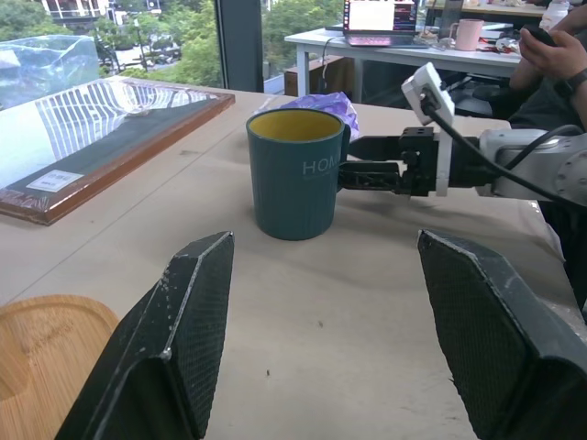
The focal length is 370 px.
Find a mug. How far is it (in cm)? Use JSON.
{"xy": [298, 146], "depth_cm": 27.2}
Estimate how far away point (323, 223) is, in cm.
32.1
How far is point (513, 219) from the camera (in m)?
0.340
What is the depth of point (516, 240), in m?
0.312
